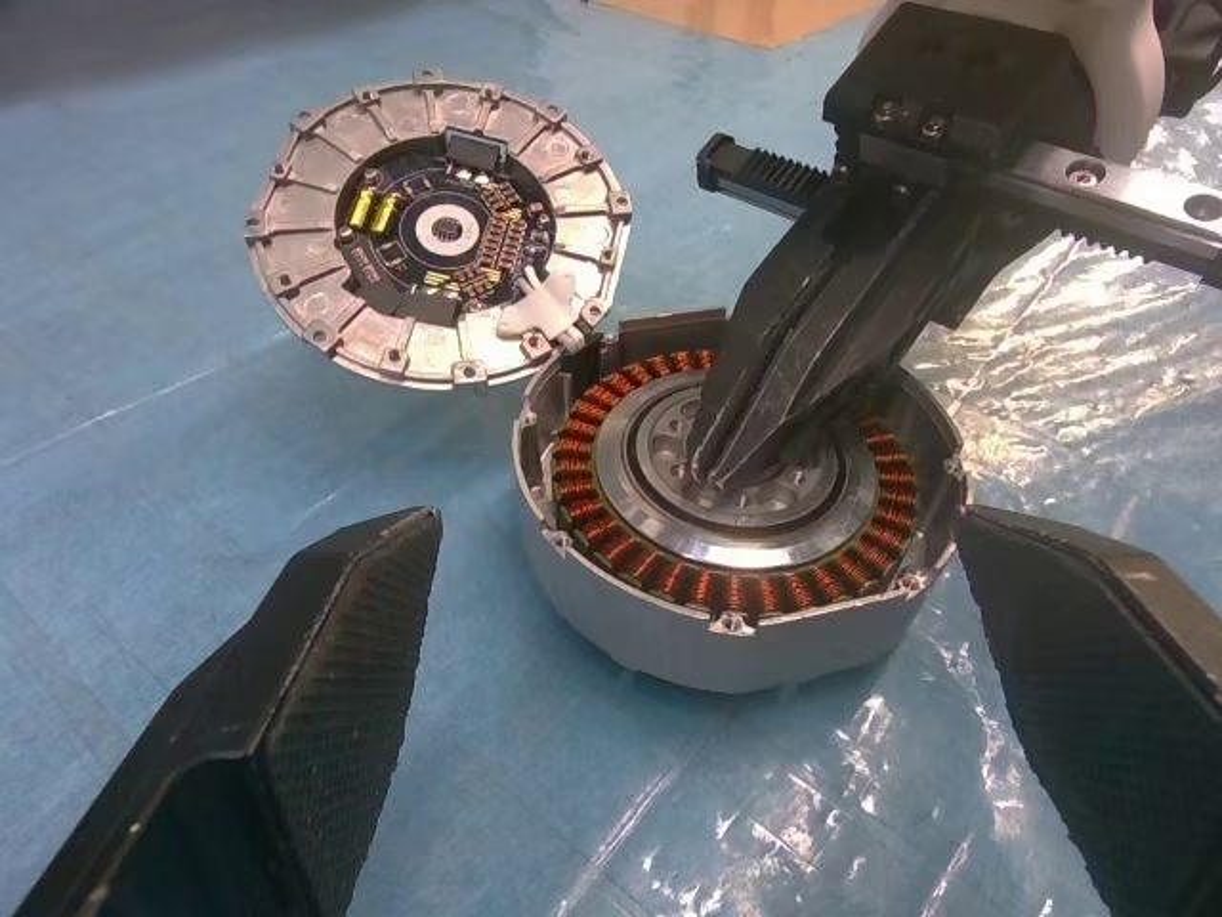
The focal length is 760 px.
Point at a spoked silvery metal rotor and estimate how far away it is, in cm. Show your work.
Location: (440, 224)
Endpoints: (264, 189), (616, 277)
Size in the image = √((616 − 264)² + (277 − 189)²) = 363 px
Physical size ≈ 8.5 cm
Distance from the camera = focal length × physical size / size in the image = 760 × 8.5 / 363 = 17.8 cm
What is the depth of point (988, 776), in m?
0.148
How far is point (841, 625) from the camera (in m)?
0.134
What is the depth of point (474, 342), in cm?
17.1
